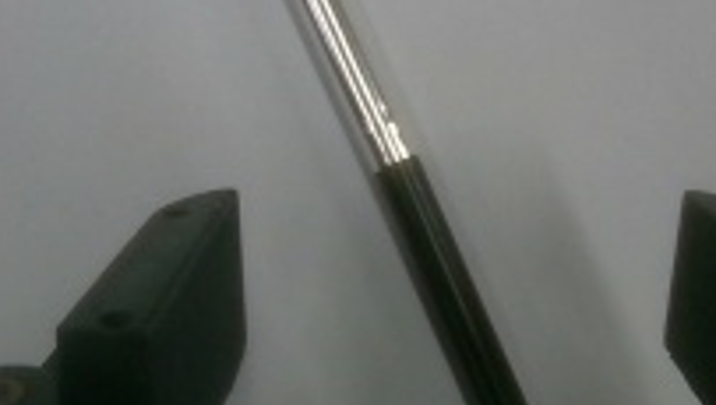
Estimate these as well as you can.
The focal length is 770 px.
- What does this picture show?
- A thin rod-like object, part shiny silver and part black, lies on a plain grey surface between two dark gripper fingers.
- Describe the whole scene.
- A slim object with a shiny metallic upper part and a glossy black lower part lies diagonally across a plain grey surface, running out of view at the top and bottom. The dark fingers of a gripper are visible at the left and right, open on either side of it. The picture is slightly blurry, and there are soft shadows on the surface.
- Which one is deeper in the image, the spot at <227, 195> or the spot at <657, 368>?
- The spot at <657, 368>
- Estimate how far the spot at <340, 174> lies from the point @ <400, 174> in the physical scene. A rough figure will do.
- About 10 mm
